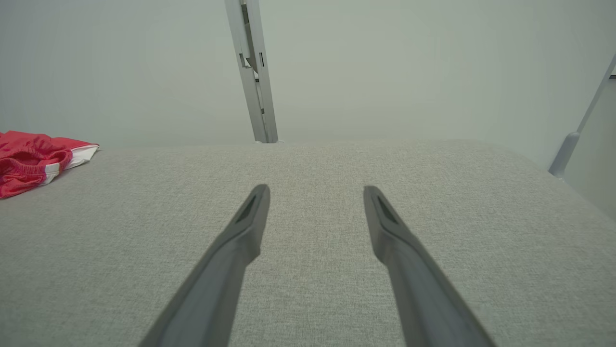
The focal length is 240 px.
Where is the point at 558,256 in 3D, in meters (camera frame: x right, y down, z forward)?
(0.236, 0.079, 0.214)

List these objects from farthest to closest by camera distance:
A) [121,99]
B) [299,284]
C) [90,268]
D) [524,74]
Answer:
[121,99]
[524,74]
[90,268]
[299,284]

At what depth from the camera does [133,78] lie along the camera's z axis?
0.695 m

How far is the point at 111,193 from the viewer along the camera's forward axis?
336 millimetres

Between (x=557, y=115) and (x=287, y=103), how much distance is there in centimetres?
81.1

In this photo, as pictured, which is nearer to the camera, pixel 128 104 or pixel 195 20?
pixel 195 20

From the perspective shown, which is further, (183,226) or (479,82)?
(479,82)

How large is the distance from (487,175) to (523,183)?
0.145ft

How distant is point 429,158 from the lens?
1.229 ft

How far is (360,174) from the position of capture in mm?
340

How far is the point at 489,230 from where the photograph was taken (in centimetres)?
24.4

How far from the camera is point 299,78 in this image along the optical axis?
674 millimetres

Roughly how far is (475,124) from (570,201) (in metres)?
0.506

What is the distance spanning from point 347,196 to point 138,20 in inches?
28.80

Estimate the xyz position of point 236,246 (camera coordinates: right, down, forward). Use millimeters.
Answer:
(-23, 24, 77)

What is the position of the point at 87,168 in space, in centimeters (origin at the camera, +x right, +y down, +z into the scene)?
(-39.7, -0.7, 41.8)

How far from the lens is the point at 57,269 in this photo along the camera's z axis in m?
0.233

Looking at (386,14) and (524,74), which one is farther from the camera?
(524,74)

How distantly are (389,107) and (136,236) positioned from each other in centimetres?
67.2

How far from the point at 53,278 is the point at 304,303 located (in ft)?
0.830

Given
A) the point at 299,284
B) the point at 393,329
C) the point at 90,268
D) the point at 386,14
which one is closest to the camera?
the point at 393,329

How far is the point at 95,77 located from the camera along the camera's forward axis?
2.291ft

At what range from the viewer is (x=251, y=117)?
2.439 ft
